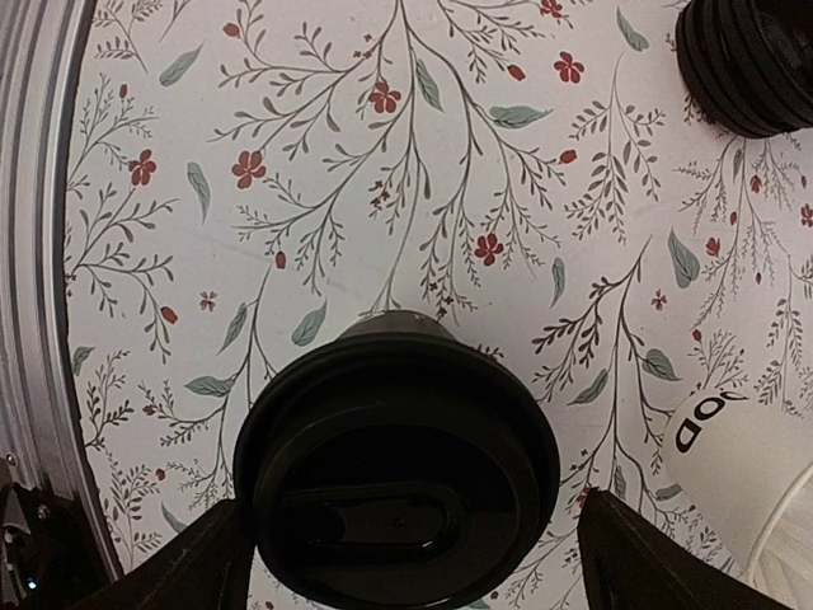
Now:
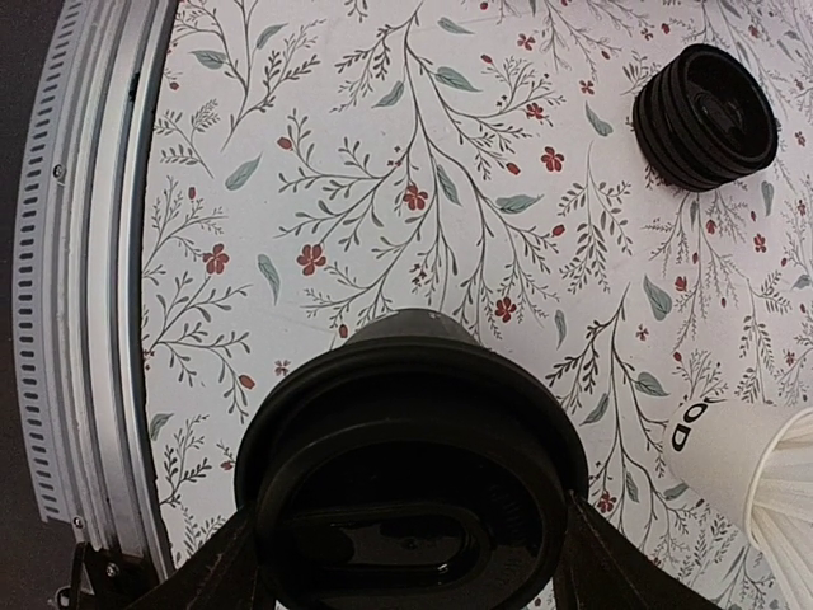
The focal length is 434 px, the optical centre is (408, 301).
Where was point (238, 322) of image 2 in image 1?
[162, 243]
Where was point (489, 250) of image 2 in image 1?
[475, 172]
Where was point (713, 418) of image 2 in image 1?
[729, 421]
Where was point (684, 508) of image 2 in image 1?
[674, 511]
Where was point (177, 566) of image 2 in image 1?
[106, 514]
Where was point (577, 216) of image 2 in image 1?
[594, 142]
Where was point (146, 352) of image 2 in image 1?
[68, 276]
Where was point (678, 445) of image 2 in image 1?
[683, 445]
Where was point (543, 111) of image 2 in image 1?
[561, 9]
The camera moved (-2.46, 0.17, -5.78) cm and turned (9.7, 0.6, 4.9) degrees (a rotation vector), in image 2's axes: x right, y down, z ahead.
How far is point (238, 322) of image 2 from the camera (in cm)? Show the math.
Match in image 1: (162, 243)
Lens distortion: too large to triangulate
Depth by eye ≈ 25.7 cm
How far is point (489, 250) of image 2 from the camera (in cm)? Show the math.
Match in image 1: (475, 172)
Lens distortion: small
With the camera's turn undone = (475, 172) rotated by (-9.7, -0.6, -4.9) degrees = (460, 244)
Parallax in x = 460 − 489 = -29 px
Pixels from centre = 460 − 408 = 52 px
Depth = (focal length × move right − pixels from centre × move ahead) ÷ parallax = (434 × (-2.46) − 52 × (-5.78)) ÷ (-29) = (-1067.64 − (-300.56)) ÷ (-29) = -767.08 ÷ (-29) = 26.5 cm
